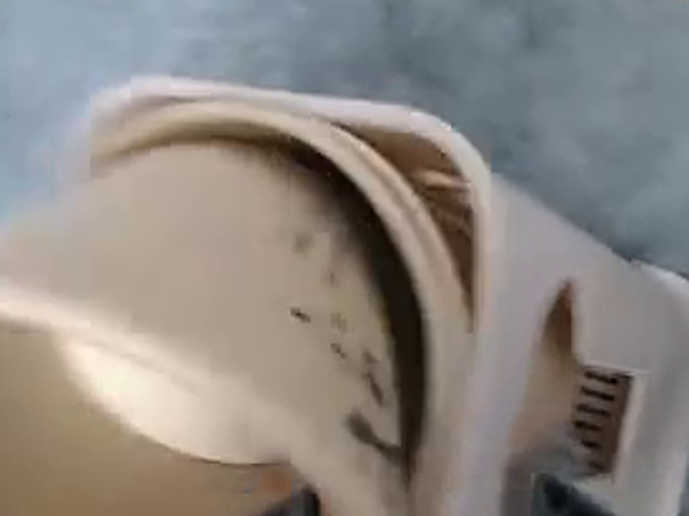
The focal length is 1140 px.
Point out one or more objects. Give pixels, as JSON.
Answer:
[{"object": "basket", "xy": [627, 361]}]

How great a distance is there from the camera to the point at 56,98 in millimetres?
403

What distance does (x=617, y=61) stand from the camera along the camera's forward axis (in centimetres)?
31.0

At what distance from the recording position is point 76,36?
15.76 inches

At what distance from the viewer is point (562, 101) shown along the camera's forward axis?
31.7 cm

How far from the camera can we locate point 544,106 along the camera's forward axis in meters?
0.32

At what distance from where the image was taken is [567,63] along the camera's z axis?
31.6 cm

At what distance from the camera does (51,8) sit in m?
0.41
